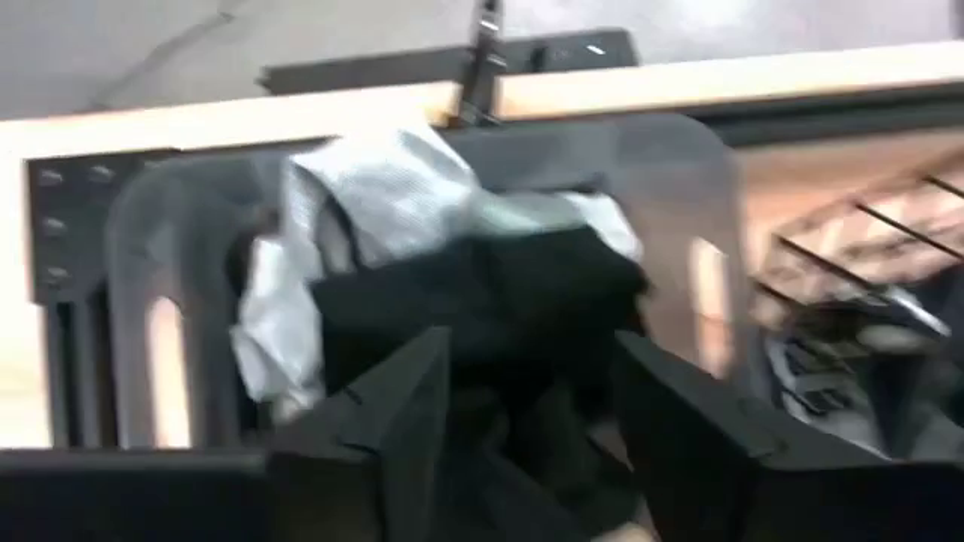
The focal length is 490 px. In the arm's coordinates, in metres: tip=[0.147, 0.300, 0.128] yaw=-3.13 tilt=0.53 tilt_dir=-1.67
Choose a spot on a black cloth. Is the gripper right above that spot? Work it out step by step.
Black cloth: pixel (497, 303)
Where the gripper would land: (505, 361)
Offset right in the picture ≈ -0.003 m
Offset up in the picture ≈ 0.019 m
Picture right, in the arm's axes = (cos(yaw), sin(yaw)) = (cos(-3.13), sin(-3.13)) = (-1.000, -0.012)
Picture up, in the arm's axes = (-sin(yaw), cos(yaw)) = (0.012, -1.000)
Move = offset right × picture right + offset up × picture up = -0.003 × (-1.000, -0.012) + 0.019 × (0.012, -1.000) = (0.003, -0.019) m
Goal = tip + move = (0.147, 0.300) + (0.003, -0.019) = (0.150, 0.281) m
Length of the move = √(0.003² + (-0.019)²) = 0.019 m
Lined up (within 0.02 m)? 0.019 < 0.02, so yes
